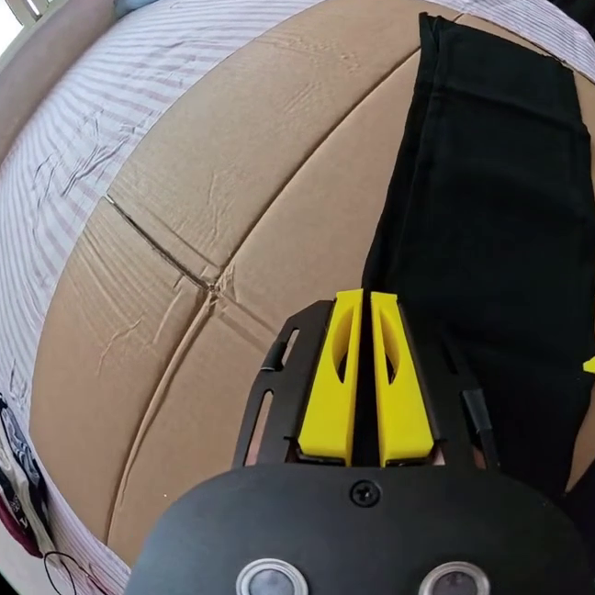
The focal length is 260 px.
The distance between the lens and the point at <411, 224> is 0.23 meters.
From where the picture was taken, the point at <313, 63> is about 0.30 meters away.
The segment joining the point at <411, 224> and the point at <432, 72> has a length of 0.26 meters.
